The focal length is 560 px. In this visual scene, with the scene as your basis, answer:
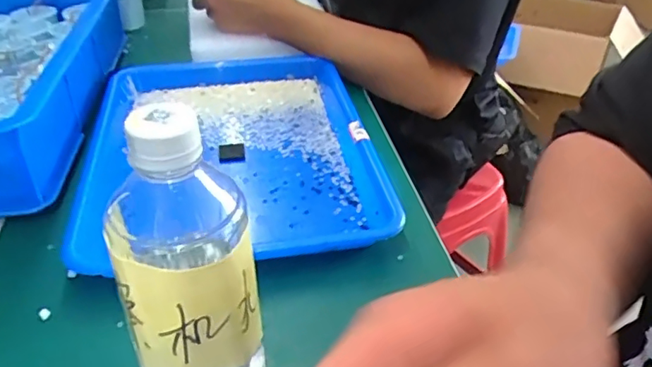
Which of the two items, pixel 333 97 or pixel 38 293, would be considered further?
pixel 333 97

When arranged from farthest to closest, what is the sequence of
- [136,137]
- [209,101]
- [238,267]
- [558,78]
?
[558,78] → [209,101] → [238,267] → [136,137]

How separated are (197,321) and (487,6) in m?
0.50

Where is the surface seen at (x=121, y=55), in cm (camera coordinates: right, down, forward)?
(-26.3, -16.4, 71.4)

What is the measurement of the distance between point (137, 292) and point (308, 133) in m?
0.35

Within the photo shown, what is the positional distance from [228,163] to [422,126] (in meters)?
0.34

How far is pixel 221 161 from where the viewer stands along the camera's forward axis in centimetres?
52.4

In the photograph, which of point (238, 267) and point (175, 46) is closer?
point (238, 267)

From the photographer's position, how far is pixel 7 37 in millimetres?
609

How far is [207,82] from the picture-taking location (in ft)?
2.10

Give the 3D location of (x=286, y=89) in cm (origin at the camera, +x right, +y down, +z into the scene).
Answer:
(-4.6, -10.9, 64.8)

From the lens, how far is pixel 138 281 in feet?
0.81

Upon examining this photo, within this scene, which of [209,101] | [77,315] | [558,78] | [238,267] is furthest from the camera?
[558,78]

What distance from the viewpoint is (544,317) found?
17.8cm

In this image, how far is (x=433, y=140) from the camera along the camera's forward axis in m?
0.79

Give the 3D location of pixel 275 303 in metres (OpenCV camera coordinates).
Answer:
(-0.035, 0.083, 0.389)

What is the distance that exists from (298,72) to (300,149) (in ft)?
0.50

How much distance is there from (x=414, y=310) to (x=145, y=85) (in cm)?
52.2

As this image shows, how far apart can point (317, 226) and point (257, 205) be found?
58 millimetres

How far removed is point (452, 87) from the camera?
635mm

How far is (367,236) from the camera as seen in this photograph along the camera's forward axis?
413 millimetres

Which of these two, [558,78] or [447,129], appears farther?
[558,78]

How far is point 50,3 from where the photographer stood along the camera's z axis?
660mm
